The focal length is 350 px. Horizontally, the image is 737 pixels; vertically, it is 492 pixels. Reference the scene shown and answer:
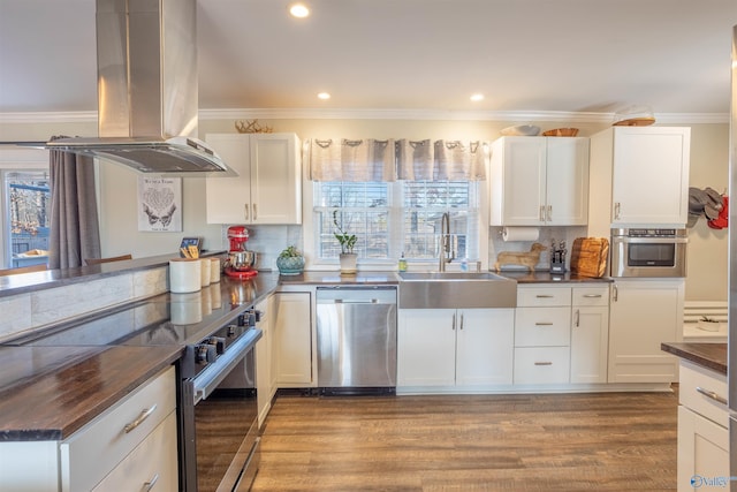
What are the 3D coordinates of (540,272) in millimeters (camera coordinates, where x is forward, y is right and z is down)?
(3348, 1651, 254)

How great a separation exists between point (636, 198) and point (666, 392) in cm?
167

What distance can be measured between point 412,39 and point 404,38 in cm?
5

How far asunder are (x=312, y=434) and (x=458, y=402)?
1.16m

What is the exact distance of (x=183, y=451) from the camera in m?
1.19

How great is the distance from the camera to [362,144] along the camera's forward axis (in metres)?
3.26

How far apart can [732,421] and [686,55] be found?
2.40 meters

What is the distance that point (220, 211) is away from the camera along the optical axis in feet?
10.1

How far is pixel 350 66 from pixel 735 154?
2111 mm

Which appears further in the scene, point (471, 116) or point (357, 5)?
point (471, 116)

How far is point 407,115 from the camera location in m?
3.37

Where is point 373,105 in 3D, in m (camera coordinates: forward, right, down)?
(3.23, 0.05, -1.30)

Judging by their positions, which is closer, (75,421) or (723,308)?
(75,421)

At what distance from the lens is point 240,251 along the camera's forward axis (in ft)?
9.94

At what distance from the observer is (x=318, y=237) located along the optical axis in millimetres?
3457

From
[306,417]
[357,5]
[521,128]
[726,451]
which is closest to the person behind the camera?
[726,451]

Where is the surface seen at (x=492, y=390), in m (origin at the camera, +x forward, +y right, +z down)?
(2.90, 1.03, 1.20)

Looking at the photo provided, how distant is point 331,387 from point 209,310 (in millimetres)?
1467

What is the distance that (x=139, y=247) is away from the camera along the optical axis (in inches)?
137

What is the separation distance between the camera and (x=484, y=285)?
2768 millimetres

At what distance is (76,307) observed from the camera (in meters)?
1.54

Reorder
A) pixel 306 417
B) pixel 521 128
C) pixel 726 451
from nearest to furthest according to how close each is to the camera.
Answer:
pixel 726 451
pixel 306 417
pixel 521 128

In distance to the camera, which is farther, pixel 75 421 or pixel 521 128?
pixel 521 128
